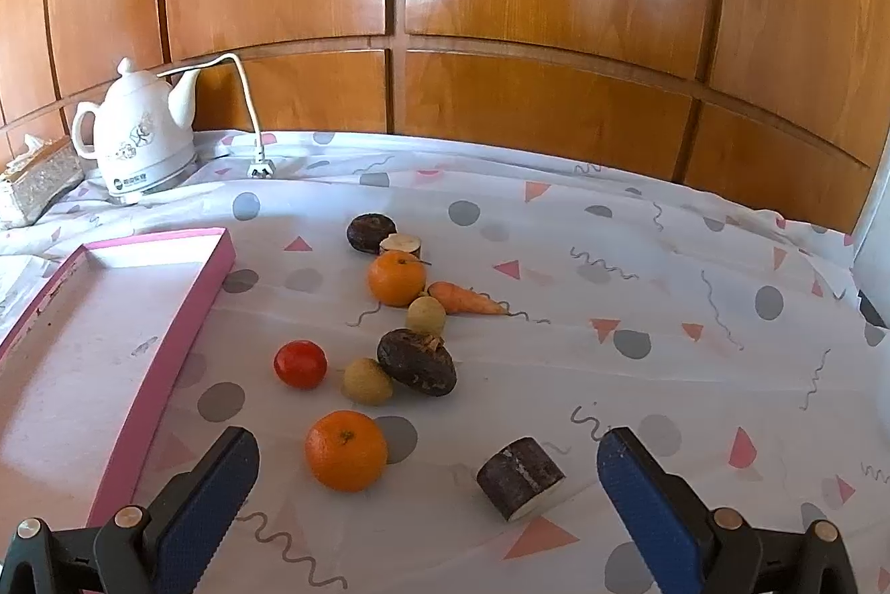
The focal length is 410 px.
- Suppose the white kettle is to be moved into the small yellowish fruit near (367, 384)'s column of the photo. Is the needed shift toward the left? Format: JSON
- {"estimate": "no"}
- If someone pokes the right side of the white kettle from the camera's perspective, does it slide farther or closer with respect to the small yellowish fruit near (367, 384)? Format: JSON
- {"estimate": "farther"}
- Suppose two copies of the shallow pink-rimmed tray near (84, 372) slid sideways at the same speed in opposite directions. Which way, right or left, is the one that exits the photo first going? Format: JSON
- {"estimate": "left"}
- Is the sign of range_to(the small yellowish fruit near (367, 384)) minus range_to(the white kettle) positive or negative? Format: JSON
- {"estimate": "negative"}
